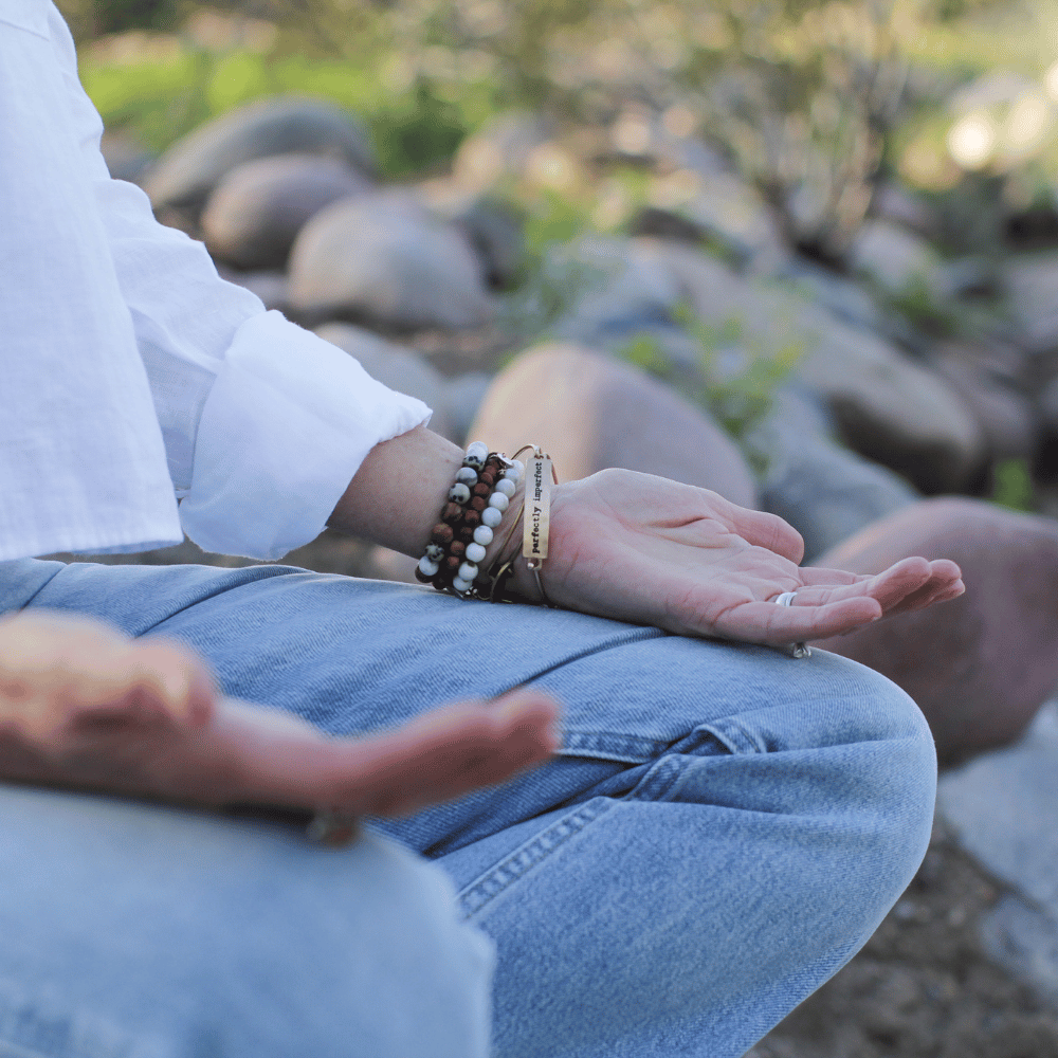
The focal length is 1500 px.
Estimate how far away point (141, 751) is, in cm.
43.0
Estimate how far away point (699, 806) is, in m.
0.535
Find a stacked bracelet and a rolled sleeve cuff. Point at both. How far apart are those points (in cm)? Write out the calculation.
Stacked bracelet: pixel (469, 522), depth ≈ 66.2 cm
Rolled sleeve cuff: pixel (284, 439), depth ≈ 62.4 cm
Gap across the image ≈ 8.3 cm
Depth gap = 66.2 − 62.4 = 3.8 cm
Straight-line distance = √(gap across the image² + depth gap²) = √(8.3² + 3.8²) = 9.1 cm
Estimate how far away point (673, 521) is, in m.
0.679
